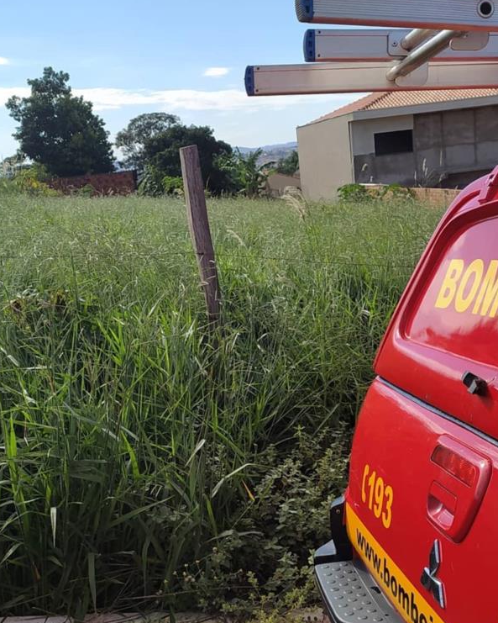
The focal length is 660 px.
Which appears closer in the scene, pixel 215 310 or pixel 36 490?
pixel 36 490

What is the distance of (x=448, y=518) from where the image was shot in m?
1.46

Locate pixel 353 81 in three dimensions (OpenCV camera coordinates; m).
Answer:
(0.33, -0.73, 2.15)

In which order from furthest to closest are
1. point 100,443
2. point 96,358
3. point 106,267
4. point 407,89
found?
1. point 106,267
2. point 96,358
3. point 100,443
4. point 407,89

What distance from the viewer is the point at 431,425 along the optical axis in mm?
1666

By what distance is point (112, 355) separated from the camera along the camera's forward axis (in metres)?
3.36

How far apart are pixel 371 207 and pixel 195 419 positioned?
560 centimetres

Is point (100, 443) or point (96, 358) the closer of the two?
point (100, 443)

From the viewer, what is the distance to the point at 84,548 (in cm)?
258

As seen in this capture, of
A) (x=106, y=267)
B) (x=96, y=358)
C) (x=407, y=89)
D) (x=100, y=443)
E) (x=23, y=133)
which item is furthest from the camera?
(x=23, y=133)

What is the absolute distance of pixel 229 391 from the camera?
10.8 feet

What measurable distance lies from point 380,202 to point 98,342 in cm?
584

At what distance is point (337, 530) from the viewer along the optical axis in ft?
7.22

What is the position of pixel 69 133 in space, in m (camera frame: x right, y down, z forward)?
(-16.55, -16.35, 61.28)

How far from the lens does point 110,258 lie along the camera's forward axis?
4441 mm

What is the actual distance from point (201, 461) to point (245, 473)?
37cm

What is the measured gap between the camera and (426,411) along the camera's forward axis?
174cm

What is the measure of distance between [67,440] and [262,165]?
1470 inches

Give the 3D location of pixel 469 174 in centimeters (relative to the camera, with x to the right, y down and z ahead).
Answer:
(984, -608, 3008)

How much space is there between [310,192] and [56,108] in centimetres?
3904

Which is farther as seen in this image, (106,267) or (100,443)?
(106,267)

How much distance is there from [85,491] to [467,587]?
167cm

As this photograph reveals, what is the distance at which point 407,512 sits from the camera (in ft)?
5.41
